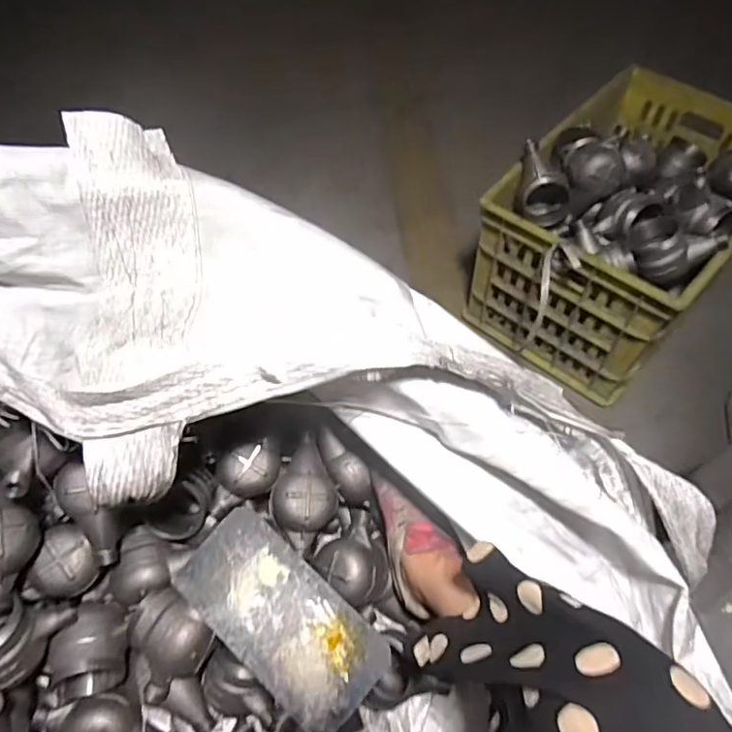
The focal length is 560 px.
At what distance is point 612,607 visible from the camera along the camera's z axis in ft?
1.77

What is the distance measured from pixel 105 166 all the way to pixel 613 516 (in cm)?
59.9

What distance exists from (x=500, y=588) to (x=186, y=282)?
407mm

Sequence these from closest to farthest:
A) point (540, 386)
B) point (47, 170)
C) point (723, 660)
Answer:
point (47, 170) < point (540, 386) < point (723, 660)

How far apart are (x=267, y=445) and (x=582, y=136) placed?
758 mm

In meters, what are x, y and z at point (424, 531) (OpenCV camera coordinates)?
(0.066, 0.188, 0.631)

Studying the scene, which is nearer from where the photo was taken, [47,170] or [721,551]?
[47,170]

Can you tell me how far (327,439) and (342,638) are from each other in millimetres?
249

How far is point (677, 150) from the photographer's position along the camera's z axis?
1.08 m

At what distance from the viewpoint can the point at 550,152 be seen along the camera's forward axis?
39.01 inches

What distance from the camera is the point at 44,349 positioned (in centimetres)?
52.6

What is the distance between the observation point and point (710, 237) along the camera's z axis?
0.85 meters

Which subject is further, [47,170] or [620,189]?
[620,189]

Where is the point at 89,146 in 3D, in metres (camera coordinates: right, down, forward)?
(-0.249, -0.197, 0.510)

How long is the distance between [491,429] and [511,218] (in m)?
0.46

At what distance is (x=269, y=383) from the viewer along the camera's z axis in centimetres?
51.3

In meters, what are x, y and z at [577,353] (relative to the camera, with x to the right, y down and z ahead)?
(0.378, -0.021, 1.010)

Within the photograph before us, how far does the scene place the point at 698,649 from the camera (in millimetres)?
613

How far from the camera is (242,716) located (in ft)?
2.14

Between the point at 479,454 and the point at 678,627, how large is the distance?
0.959ft

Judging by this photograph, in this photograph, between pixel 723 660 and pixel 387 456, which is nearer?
pixel 387 456

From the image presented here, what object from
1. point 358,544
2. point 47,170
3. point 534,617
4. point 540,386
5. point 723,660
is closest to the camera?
point 534,617

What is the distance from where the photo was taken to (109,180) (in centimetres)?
51.9
